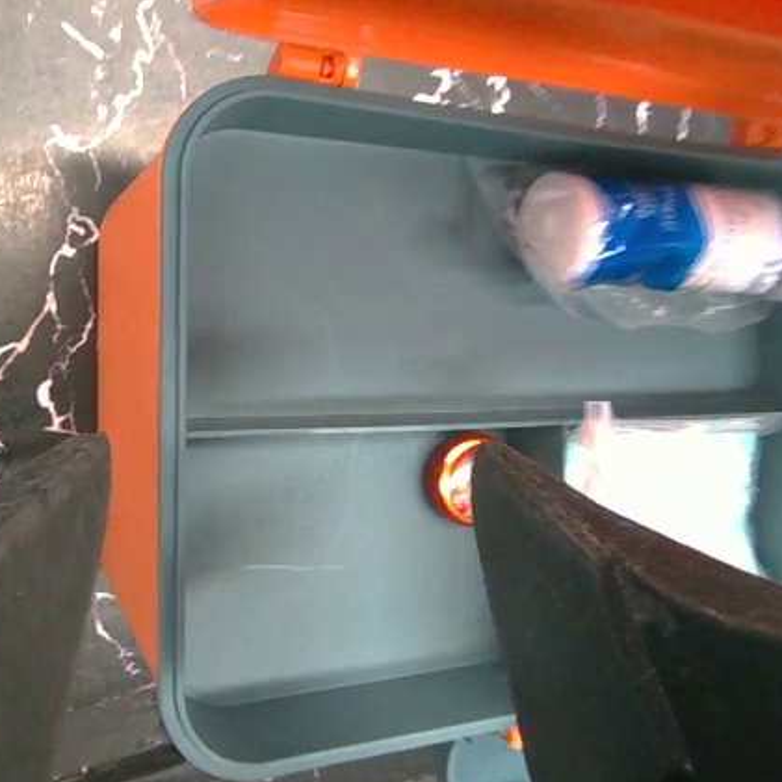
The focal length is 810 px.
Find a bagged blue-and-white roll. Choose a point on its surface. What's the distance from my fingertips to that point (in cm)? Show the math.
Where the fingertips would meet: pixel (286, 458), depth ≈ 14.9 cm
Bagged blue-and-white roll: pixel (671, 238), depth ≈ 21.2 cm
Forward = object depth - fingertip depth = 21.2 - 14.9 = 6.3 cm
Right of the fingertips ≈ 10.1 cm
Down from the fingertips ≈ -5.1 cm
Distance = sqrt(forward^2 + right^2 + down^2) = sqrt(6.3^2 + 10.1^2 + (-5.1)^2) = 13.0 cm
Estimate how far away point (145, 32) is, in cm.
29.2
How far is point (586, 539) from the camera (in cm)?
9.5
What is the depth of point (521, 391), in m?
0.229
